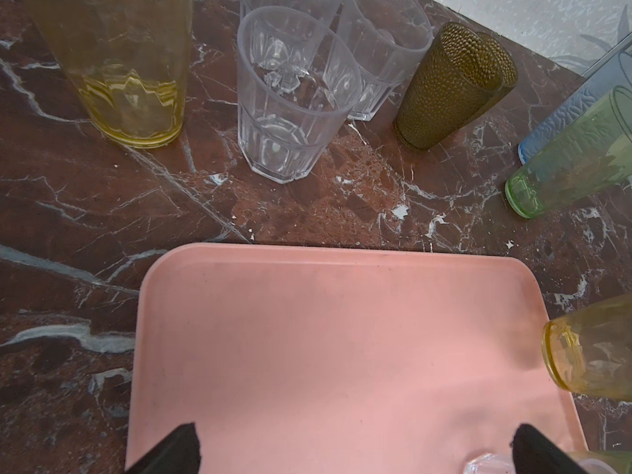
If the camera had to face away from the tall green translucent tumbler, which way would it rotate, left or right? Format: JSON

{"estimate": "left"}

Are both of these false from the camera's view: 'the tall green translucent tumbler is left of the gripper' and 'the gripper is right of the tall green translucent tumbler'? Format: JSON

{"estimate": "yes"}

